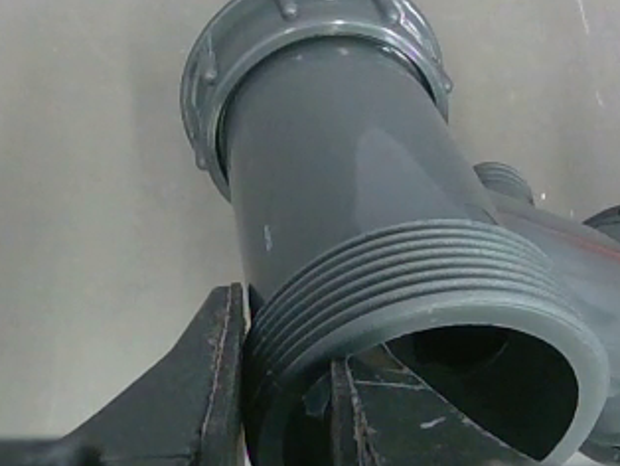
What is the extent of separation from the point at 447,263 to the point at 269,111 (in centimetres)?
6.1

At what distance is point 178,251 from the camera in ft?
0.86

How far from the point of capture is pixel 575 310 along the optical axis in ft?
0.39

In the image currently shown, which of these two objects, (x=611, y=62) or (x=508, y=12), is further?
(x=611, y=62)

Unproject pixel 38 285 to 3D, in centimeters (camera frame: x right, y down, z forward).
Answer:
(-8.7, 1.7, 24.3)

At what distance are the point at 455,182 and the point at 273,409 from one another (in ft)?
0.17

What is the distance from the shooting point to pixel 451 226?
119mm

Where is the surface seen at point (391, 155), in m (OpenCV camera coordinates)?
(0.015, -0.014, 0.139)

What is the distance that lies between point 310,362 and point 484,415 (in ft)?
0.17

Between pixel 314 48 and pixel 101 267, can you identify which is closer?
pixel 314 48

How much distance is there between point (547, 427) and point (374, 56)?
84 mm

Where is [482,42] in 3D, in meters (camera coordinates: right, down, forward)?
(0.071, -0.078, 0.316)

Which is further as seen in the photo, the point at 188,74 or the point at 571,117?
the point at 571,117

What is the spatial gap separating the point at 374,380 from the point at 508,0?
262 mm

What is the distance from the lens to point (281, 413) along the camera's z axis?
11.1cm

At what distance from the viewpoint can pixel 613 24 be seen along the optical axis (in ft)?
1.13

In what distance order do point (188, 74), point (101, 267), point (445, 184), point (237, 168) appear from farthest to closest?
point (101, 267) → point (188, 74) → point (237, 168) → point (445, 184)

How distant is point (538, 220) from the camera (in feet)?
0.56

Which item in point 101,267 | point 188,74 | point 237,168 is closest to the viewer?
point 237,168

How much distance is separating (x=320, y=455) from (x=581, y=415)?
0.04 meters

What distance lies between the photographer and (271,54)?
0.17 m

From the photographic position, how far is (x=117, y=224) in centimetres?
25.4

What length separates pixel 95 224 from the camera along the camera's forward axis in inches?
9.90
